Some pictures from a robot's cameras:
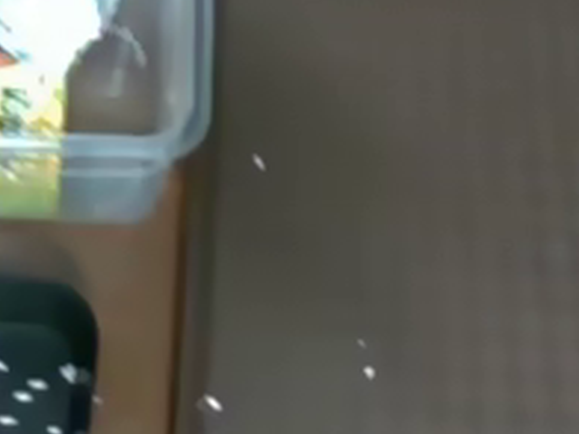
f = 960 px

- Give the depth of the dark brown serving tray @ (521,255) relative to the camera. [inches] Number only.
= 18.4
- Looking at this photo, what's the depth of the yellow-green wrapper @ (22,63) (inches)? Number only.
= 16.2
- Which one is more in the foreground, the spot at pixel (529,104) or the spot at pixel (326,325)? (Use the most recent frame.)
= spot at pixel (326,325)
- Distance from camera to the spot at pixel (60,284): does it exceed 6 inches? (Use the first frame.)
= yes
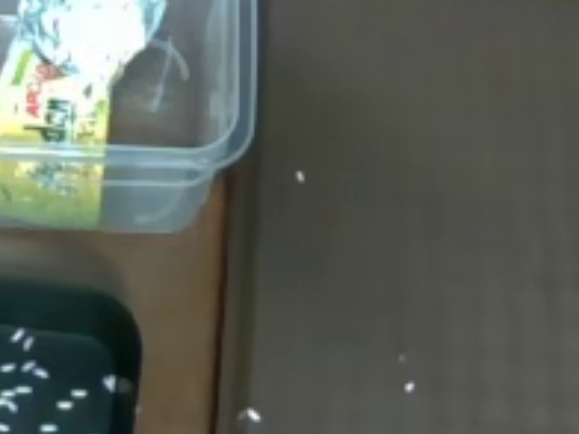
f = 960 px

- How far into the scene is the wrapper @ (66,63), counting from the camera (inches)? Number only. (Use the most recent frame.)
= 16.4
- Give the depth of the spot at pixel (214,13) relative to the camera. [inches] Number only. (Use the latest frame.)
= 16.8
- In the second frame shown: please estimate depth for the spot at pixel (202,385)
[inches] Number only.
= 16.4
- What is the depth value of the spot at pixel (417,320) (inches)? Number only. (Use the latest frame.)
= 17.5
